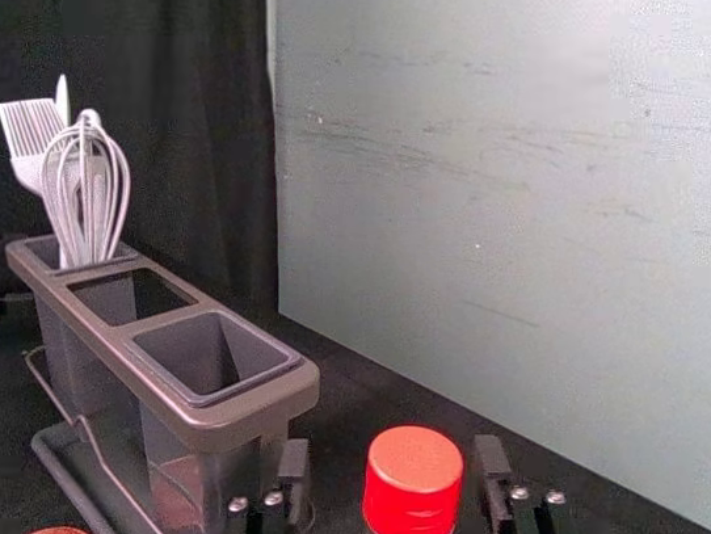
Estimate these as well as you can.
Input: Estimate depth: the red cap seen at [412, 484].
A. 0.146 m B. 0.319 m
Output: A.
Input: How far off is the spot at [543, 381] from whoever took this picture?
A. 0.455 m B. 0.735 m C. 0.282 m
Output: B.
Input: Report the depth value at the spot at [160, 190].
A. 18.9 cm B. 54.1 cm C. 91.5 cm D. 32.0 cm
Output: C.
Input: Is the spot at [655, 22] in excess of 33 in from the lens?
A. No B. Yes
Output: A.
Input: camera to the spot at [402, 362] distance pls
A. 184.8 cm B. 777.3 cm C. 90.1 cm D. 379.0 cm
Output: C.
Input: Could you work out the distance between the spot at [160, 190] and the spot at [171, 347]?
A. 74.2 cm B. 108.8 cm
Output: A.
